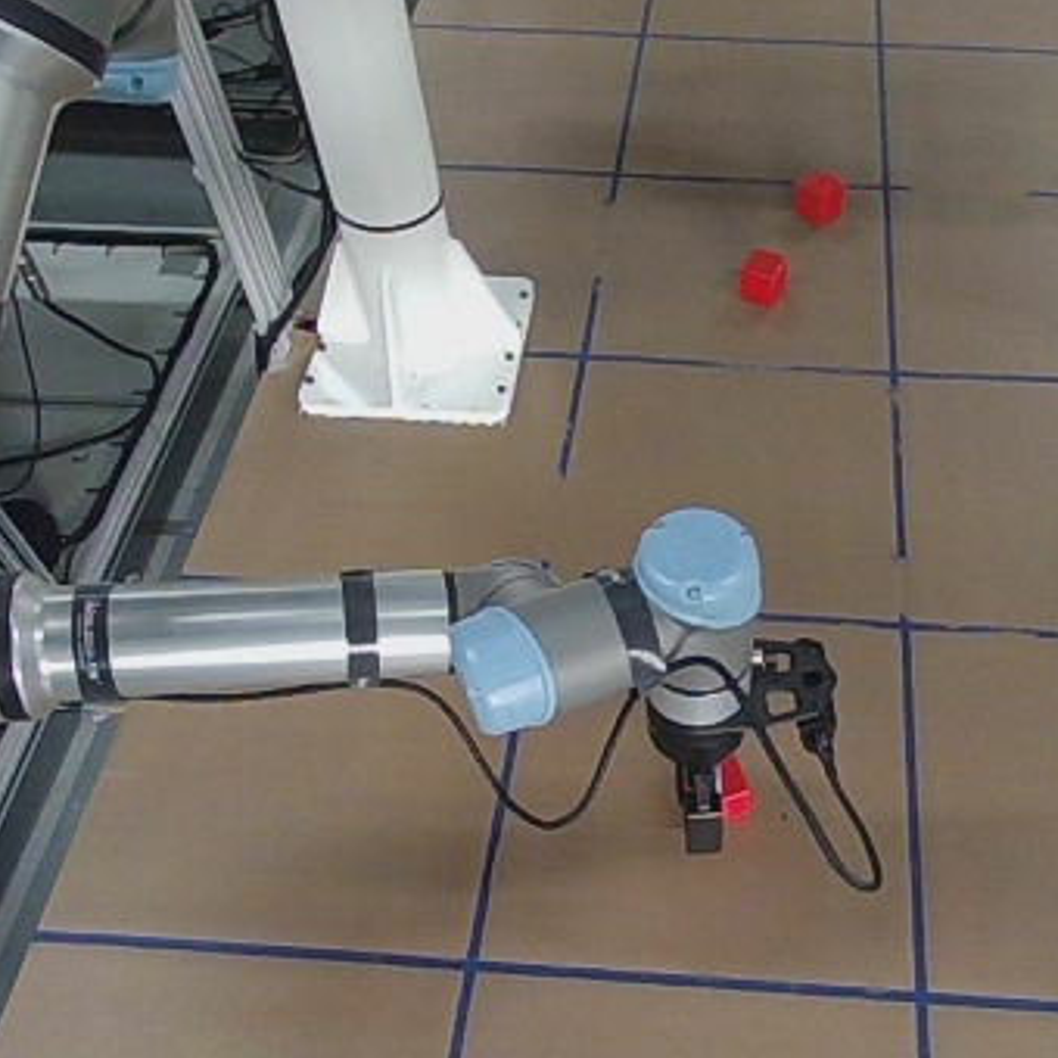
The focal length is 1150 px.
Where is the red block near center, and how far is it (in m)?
(763, 275), 1.518 m
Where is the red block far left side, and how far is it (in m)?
(819, 194), 1.620 m
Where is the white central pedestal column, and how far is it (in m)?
(409, 328), 1.374 m
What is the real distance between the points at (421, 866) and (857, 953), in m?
0.411
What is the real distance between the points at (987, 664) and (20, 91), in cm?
96.4
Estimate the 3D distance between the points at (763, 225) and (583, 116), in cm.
38.8
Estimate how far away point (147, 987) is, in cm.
101.2
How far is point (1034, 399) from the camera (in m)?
1.446
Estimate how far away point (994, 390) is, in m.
1.455
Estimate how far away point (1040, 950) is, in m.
1.031
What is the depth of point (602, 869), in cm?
107.7
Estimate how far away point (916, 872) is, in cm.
107.4
